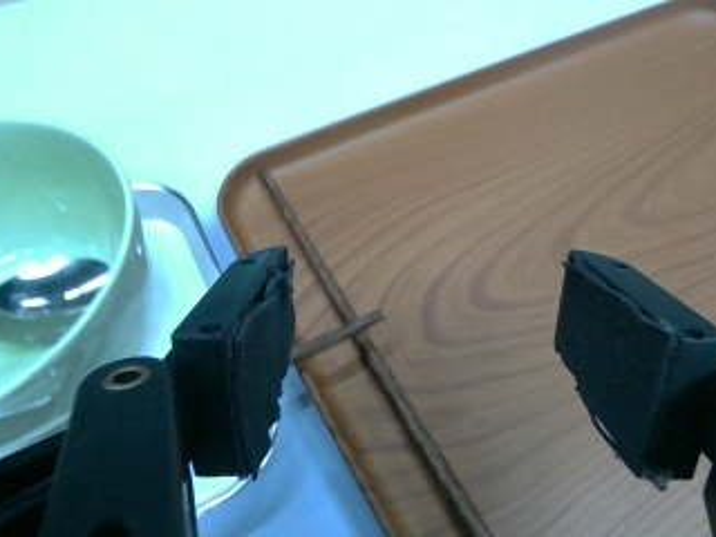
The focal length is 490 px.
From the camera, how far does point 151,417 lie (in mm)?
63

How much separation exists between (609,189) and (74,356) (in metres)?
0.240

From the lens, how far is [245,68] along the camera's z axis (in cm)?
30.0

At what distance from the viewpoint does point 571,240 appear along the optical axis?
0.223 m

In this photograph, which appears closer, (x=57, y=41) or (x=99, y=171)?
(x=99, y=171)

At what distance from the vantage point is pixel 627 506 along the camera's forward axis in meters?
0.164

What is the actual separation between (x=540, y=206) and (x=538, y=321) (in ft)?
0.209

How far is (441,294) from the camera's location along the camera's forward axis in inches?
8.20

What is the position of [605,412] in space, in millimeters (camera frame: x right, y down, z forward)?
(43, 25, 83)

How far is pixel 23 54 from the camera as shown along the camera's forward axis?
1.022 feet

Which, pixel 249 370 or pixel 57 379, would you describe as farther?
pixel 57 379

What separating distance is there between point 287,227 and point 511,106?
5.89 inches

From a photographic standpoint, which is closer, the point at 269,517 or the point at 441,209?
the point at 269,517

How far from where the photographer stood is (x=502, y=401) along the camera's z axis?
18.3 centimetres

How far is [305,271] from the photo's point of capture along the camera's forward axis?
217mm

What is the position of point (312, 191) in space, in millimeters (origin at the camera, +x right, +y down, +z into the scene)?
(-22, -38, 241)

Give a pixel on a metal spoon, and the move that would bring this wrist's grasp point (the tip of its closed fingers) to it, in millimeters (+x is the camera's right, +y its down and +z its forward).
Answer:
(43, 287), offset (-137, 1, 79)

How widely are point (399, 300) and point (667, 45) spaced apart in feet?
0.881
